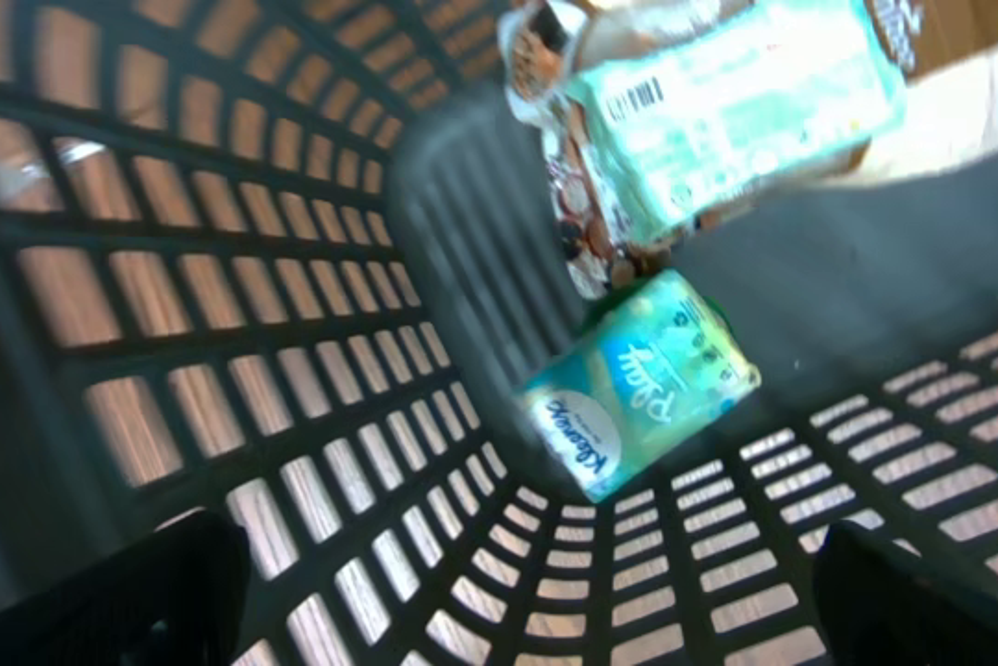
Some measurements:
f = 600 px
In image terms, is the packet at (657,372) left of the end effector? -> No.
Project the fingertip-to-packet at (657,372) vector onto the approach axis: how long is it (mm)? -> Approx. 111 millimeters.
